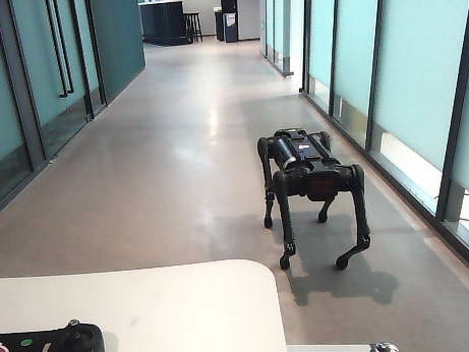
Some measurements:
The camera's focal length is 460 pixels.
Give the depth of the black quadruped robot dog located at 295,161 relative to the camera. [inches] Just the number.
67.8
